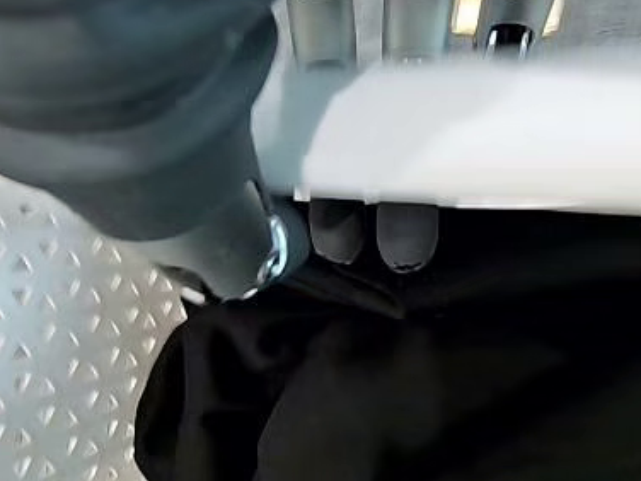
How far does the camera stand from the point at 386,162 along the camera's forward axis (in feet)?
0.277

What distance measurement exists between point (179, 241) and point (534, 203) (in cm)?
5.2

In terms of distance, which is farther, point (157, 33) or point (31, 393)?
point (31, 393)

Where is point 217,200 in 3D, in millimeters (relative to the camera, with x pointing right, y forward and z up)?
(-13, 69, 5)

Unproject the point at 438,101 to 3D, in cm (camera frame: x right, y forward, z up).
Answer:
(1.9, 8.2, 2.2)

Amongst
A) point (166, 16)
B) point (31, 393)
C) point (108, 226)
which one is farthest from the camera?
point (31, 393)

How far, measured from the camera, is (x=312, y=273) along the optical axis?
5.04 inches

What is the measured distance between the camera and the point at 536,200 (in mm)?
79

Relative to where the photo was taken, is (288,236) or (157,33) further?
(288,236)

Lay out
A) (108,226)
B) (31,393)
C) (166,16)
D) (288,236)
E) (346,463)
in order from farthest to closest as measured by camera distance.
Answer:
(31,393) > (346,463) > (288,236) > (108,226) > (166,16)

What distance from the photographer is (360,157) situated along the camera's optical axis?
8.5 centimetres

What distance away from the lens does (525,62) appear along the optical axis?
7.8 centimetres

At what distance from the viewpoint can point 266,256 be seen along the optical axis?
0.291 ft

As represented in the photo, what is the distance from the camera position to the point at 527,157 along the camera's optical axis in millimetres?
78

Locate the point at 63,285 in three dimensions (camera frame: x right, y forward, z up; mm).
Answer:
(-83, 186, -14)

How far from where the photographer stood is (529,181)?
0.079 m

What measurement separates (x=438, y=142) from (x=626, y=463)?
75 millimetres

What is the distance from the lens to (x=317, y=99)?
88mm

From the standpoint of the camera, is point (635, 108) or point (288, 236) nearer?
point (635, 108)

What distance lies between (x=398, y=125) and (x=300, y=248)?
3.2 cm

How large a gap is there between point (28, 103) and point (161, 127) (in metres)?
0.011
